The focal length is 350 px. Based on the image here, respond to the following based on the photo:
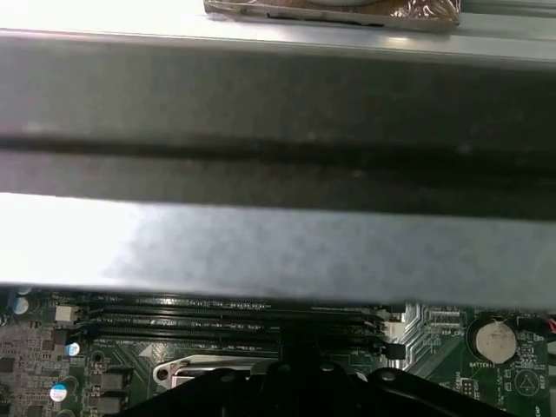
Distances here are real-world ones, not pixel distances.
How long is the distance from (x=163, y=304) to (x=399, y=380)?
10.8cm

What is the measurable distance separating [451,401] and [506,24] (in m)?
0.236

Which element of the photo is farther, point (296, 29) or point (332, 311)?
point (296, 29)

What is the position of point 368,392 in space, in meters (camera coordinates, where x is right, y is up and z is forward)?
(0.028, -0.055, 0.105)

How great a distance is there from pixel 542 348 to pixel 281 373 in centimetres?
14.6

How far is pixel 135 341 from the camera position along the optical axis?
0.544 feet

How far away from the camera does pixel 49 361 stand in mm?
164

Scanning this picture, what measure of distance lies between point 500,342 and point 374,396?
10.1 centimetres

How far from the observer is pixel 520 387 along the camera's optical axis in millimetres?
168

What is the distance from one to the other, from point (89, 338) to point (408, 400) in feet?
0.469

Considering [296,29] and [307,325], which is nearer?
[307,325]

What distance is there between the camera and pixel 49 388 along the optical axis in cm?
16.2

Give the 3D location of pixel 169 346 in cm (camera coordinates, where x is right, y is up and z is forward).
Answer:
(-5.1, -6.5, 16.6)

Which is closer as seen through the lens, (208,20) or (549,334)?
(549,334)

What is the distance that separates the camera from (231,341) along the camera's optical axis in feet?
0.546

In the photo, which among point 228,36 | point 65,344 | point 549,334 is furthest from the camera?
point 228,36

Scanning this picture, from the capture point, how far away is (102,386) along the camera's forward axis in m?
0.157

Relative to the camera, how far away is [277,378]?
0.107 m

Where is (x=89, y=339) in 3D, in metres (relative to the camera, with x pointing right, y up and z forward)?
(-0.089, -0.061, 0.163)

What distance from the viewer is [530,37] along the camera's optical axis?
0.219m

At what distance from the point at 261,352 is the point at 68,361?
0.093m

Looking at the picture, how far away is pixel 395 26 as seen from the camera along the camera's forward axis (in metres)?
0.215

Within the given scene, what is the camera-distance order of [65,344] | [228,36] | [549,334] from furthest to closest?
[228,36]
[549,334]
[65,344]
